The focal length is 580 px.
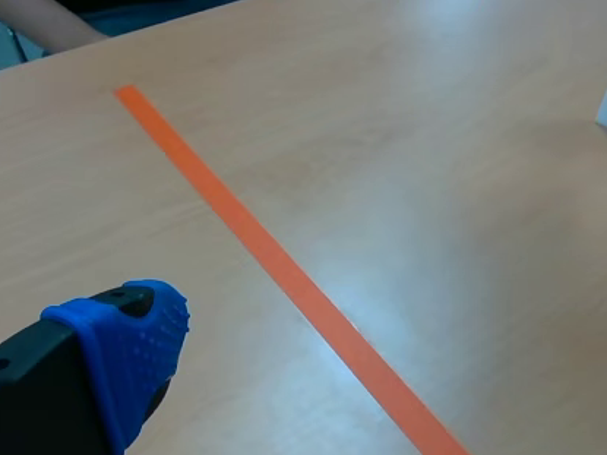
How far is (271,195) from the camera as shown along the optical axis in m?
0.437

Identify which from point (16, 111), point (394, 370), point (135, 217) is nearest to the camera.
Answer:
point (394, 370)

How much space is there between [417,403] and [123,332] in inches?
9.70

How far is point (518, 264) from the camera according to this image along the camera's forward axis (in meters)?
0.380

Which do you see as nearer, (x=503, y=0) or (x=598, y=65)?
(x=598, y=65)

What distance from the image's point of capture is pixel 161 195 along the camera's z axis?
17.36 inches

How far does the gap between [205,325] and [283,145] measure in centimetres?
18.3

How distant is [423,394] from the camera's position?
1.024 feet

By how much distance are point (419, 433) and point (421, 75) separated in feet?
1.201

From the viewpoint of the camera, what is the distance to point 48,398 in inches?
3.17

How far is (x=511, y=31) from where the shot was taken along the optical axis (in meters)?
0.612

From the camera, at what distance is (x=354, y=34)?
0.611 m

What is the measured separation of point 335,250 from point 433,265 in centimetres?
6.7

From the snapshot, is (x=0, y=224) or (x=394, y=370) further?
(x=0, y=224)

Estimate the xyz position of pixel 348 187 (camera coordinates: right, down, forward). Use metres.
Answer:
(0.035, -0.029, 0.440)

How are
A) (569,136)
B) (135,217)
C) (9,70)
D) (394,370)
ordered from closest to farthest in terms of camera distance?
(394,370) → (135,217) → (569,136) → (9,70)

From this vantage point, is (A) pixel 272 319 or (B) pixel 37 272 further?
(B) pixel 37 272

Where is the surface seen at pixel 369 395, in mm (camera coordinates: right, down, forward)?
(37, 94, 313)

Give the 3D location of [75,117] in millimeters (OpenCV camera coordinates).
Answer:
(-192, -92, 516)

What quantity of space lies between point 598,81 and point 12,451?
0.593m

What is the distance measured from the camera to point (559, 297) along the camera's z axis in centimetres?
35.7

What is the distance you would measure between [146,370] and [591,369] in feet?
0.979

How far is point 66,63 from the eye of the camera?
579mm
